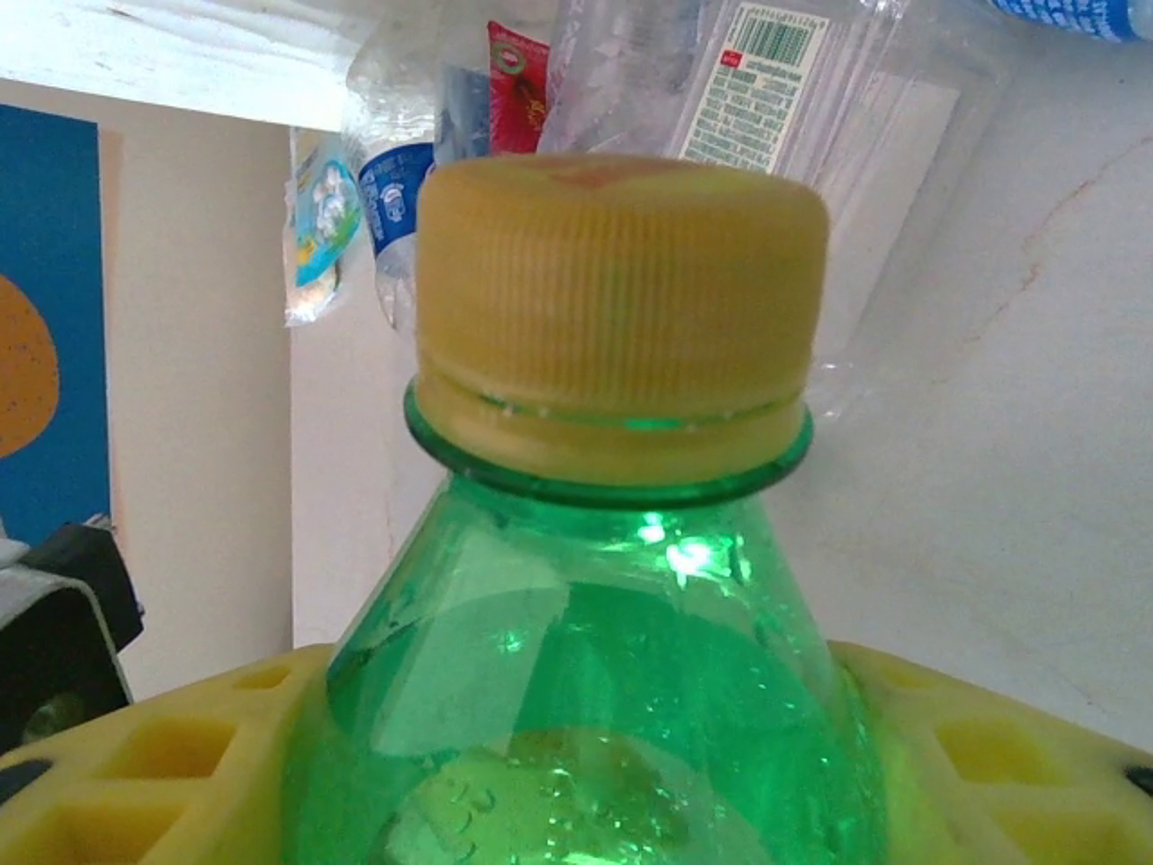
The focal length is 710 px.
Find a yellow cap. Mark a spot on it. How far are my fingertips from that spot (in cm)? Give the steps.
Where the fingertips would meet: pixel (583, 685), depth ≈ 9.4 cm
Yellow cap: pixel (618, 307), depth ≈ 5.8 cm
Ahead = object depth - fingertip depth = 5.8 - 9.4 = -3.6 cm
Right of the fingertips ≈ 0.2 cm
Down from the fingertips ≈ -4.4 cm
Straight-line distance = √(ahead² + right² + down²) = √((-3.6)² + 0.2² + (-4.4)²) = 5.7 cm
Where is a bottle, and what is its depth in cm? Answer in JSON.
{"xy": [586, 674], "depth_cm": 6.4}
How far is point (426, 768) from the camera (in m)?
0.063
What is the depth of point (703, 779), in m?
0.062
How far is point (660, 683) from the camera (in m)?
0.064
